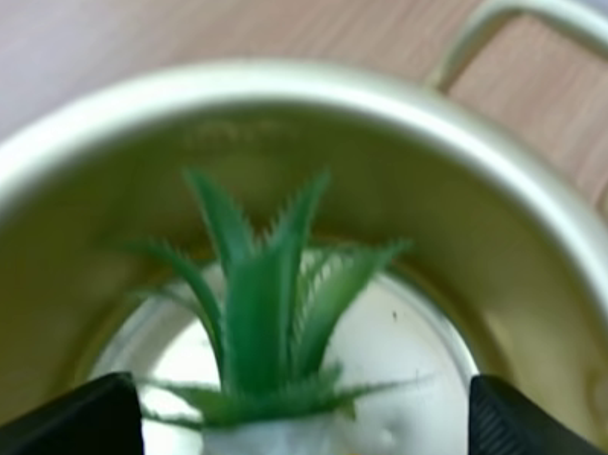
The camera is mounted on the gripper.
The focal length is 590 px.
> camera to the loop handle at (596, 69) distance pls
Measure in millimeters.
Around 220 millimeters.
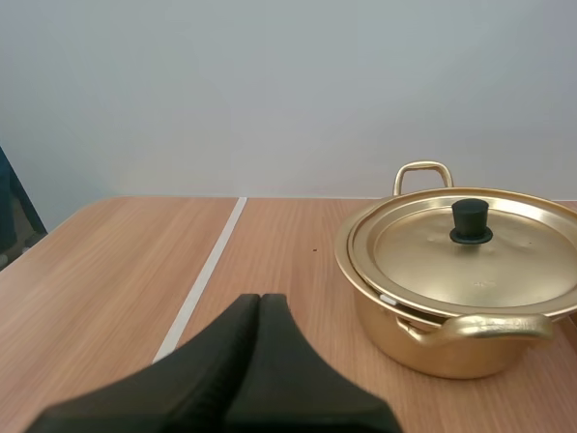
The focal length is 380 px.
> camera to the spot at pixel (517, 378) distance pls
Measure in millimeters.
Around 246 millimeters.
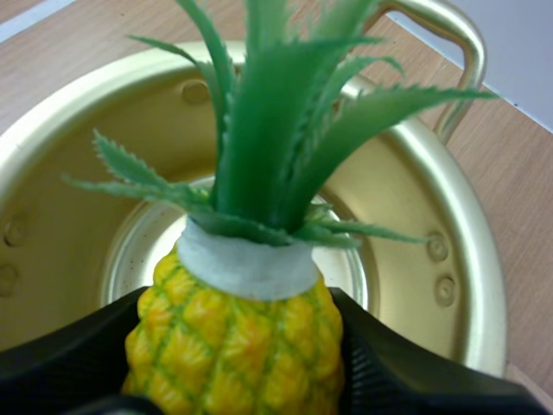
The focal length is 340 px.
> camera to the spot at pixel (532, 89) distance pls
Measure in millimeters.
Around 217 millimeters.
